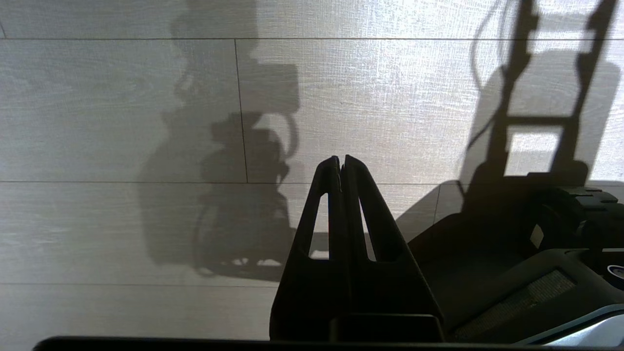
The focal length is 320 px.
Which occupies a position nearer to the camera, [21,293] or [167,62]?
[167,62]

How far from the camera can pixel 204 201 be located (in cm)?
47.7

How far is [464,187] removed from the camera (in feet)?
1.507

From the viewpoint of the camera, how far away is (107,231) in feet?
1.660

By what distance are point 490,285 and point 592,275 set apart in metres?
0.083

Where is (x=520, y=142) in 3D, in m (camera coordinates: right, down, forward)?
(0.281, -0.048, 0.430)

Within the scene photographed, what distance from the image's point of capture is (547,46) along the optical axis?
15.00 inches

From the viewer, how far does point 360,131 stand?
429 mm

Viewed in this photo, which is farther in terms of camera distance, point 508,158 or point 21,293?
point 21,293

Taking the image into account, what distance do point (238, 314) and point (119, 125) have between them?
37.1 cm

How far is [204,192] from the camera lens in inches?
18.51

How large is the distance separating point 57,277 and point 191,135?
0.381 metres

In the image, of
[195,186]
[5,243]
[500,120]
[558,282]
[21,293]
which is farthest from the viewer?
[21,293]

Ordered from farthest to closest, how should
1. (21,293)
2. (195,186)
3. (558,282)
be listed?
(21,293), (195,186), (558,282)

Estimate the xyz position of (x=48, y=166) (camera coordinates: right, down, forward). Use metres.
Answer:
(-0.392, -0.016, 0.463)

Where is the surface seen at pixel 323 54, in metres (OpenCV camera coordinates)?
(0.012, -0.151, 0.391)

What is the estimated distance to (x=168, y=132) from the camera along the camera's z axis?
1.427ft

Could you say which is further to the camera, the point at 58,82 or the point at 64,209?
the point at 64,209

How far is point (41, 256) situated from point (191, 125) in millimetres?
373

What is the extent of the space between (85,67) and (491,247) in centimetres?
62.5

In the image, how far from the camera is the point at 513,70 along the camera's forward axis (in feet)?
1.291

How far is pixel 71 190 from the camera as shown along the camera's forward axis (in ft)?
1.567

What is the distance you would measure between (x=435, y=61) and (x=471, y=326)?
301 mm
